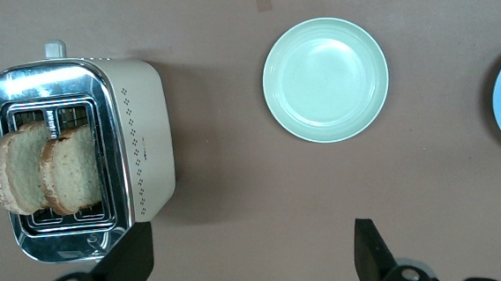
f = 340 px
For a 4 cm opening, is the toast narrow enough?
no
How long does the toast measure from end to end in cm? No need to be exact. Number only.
10
